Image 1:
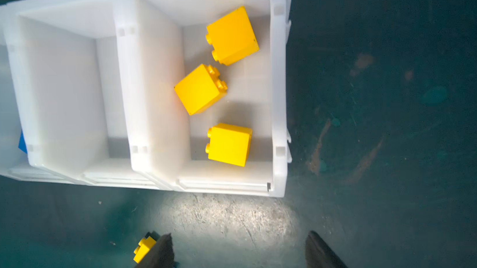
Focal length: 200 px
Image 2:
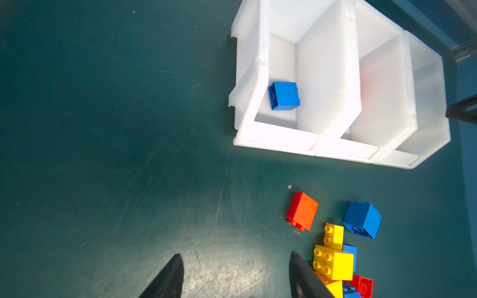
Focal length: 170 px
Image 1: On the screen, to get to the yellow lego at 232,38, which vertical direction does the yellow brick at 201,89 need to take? Up.
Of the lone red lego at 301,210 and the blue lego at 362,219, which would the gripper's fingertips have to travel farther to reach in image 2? The blue lego.
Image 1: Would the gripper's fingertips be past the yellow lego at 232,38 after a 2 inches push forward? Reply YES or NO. NO.
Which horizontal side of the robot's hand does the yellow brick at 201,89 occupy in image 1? Left.
